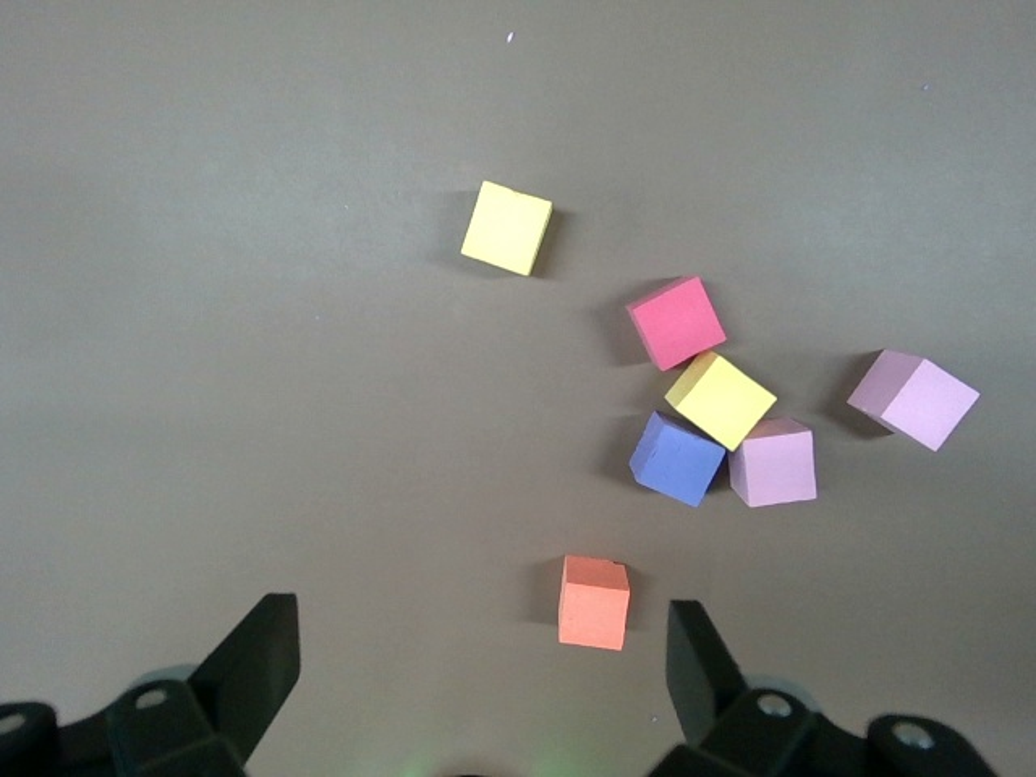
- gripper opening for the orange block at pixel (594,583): 6cm
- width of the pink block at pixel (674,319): 6cm
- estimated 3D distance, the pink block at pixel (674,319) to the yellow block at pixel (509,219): 16cm
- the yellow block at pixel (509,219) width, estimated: 6cm
